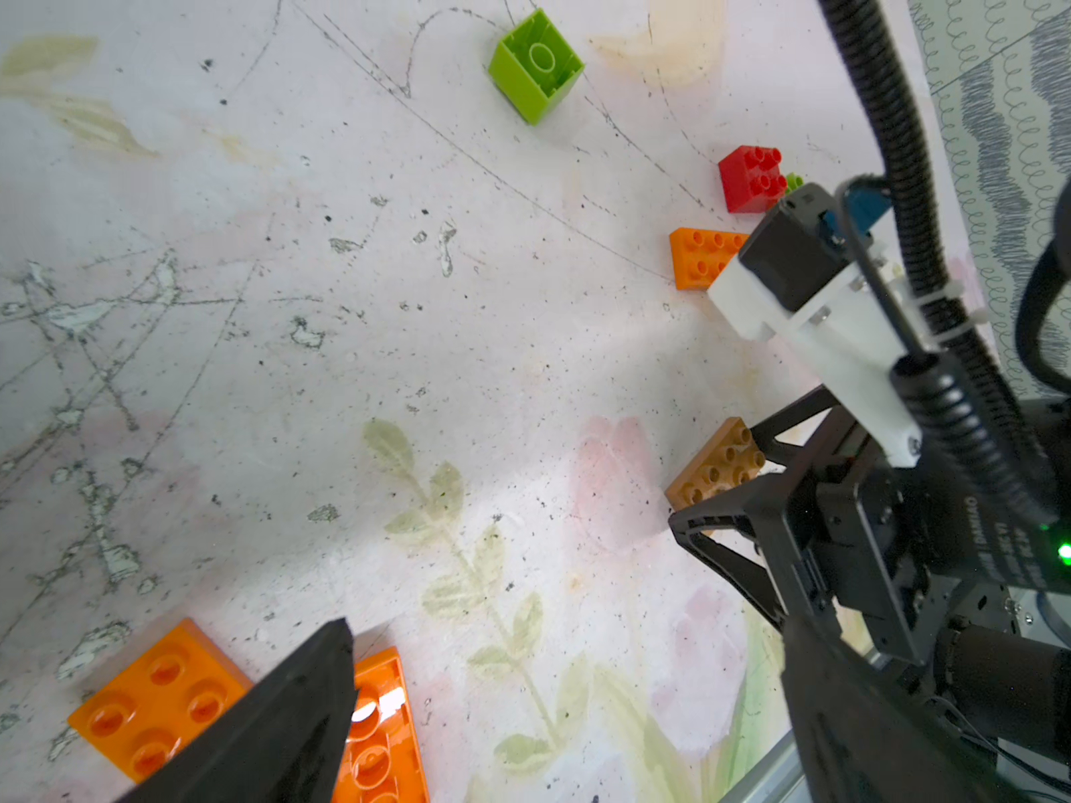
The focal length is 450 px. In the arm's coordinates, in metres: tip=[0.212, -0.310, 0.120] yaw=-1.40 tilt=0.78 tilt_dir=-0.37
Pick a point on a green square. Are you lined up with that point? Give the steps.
Green square: pixel (537, 65)
Where the gripper would land if lowered vertically: (453, 561)
Offset right in the picture ≈ 0.022 m
Offset up in the picture ≈ 0.210 m
Picture right, in the arm's axes = (cos(yaw), sin(yaw)) = (cos(-1.40), sin(-1.40)) = (0.170, -0.985)
Picture up, in the arm's axes = (-sin(yaw), cos(yaw)) = (0.985, 0.170)
Move = offset right * picture right + offset up * picture up = 0.022 * (0.170, -0.985) + 0.210 * (0.985, 0.170) = (0.211, 0.014) m
Target = tip + move = (0.212, -0.310) + (0.211, 0.014) = (0.423, -0.296) m
Distance to move = sqrt(0.211^2 + 0.014^2) = 0.211 m
Lined up (within 0.02 m)? 0.211 >= 0.02, so no
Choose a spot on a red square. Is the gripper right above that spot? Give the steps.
Red square: pixel (749, 177)
Where the gripper would land if lowered vertically: (453, 561)
Offset right in the picture ≈ 0.164 m
Offset up in the picture ≈ 0.201 m
Picture right, in the arm's axes = (cos(yaw), sin(yaw)) = (cos(-1.40), sin(-1.40)) = (0.170, -0.985)
Picture up, in the arm's axes = (-sin(yaw), cos(yaw)) = (0.985, 0.170)
Move = offset right * picture right + offset up * picture up = 0.164 * (0.170, -0.985) + 0.201 * (0.985, 0.170) = (0.226, -0.127) m
Target = tip + move = (0.212, -0.310) + (0.226, -0.127) = (0.438, -0.437) m
Distance to move = sqrt(0.226^2 + (-0.127)^2) = 0.259 m
Lined up (within 0.02 m)? 0.259 >= 0.02, so no
